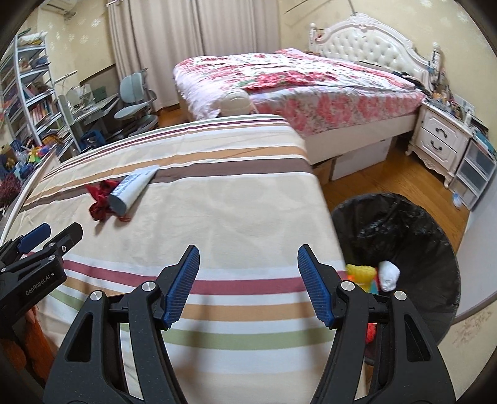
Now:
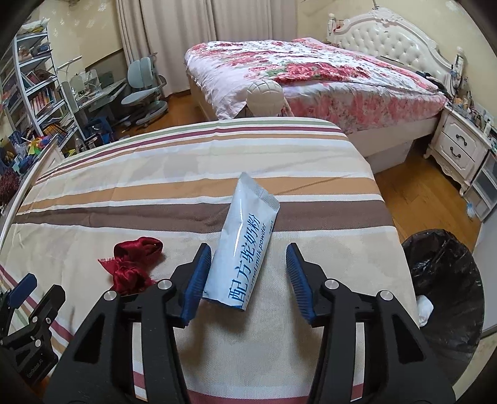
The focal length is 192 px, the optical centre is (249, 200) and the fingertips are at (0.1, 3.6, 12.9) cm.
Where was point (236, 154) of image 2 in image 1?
[199, 141]
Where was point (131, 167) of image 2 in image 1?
[125, 156]
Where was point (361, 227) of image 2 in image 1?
[277, 172]
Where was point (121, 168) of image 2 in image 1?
[118, 158]
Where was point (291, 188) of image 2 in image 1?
[230, 155]
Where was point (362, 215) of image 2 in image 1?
[281, 166]
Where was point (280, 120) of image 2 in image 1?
[237, 117]
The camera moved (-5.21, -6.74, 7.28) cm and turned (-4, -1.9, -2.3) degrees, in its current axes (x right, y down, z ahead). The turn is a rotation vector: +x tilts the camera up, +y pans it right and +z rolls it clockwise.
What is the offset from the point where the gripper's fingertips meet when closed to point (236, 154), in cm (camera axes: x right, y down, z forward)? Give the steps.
In image 1: (199, 141)
Lens distortion: too large to triangulate
Depth ≈ 21.3 cm
Right of the camera = (x - centre x) * depth / focal length = (236 - 249) * 21.3 / 192 = -1.4 cm
Down from the camera = (y - centre y) * depth / focal length = (154 - 200) * 21.3 / 192 = -5.1 cm
Offset = (right, down, depth) - fingertips = (-1.4, -5.1, 21.3) - (0.1, 3.6, 12.9) = (-1.5, -8.7, 8.4) cm
Between the fingers? no
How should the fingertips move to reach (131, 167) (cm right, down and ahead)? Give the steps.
In image 1: (125, 156)
Lens distortion: too large to triangulate
Depth ≈ 22.4 cm
Right of the camera ≈ -16.1 cm
Down from the camera ≈ -4.5 cm
Offset = (right, down, depth) - fingertips = (-16.1, -4.5, 22.4) - (0.1, 3.6, 12.9) = (-16.2, -8.1, 9.5) cm
Between the fingers? no
